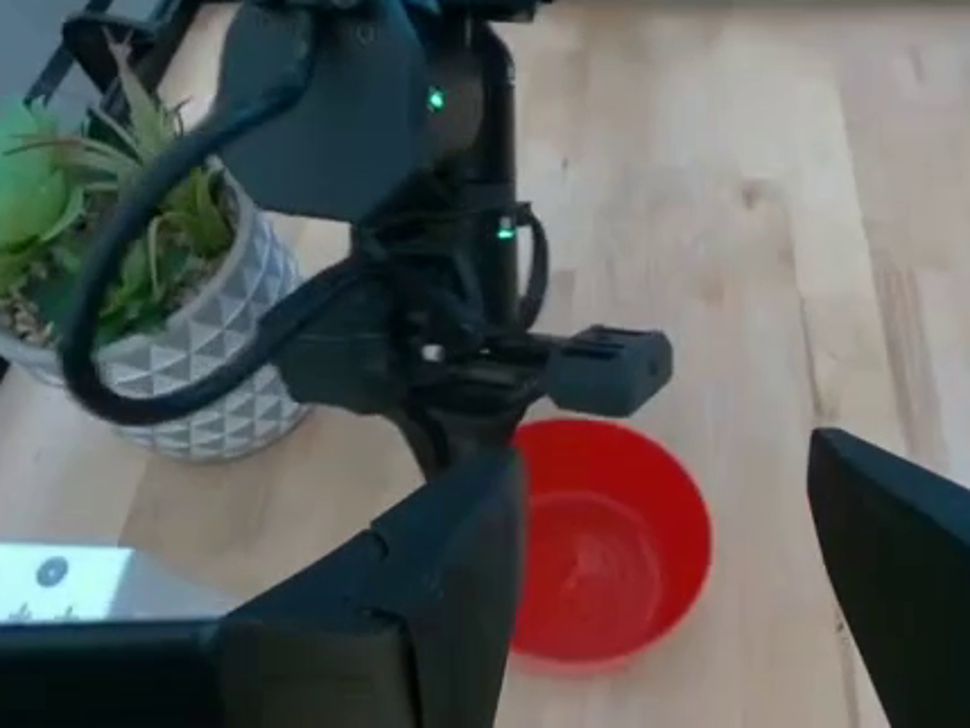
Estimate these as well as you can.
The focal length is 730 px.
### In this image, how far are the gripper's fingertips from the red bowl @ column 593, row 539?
10.8 inches, roughly.

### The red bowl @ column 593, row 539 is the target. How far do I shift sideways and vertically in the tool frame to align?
Shift 0.4 inches left and 6.7 inches down.

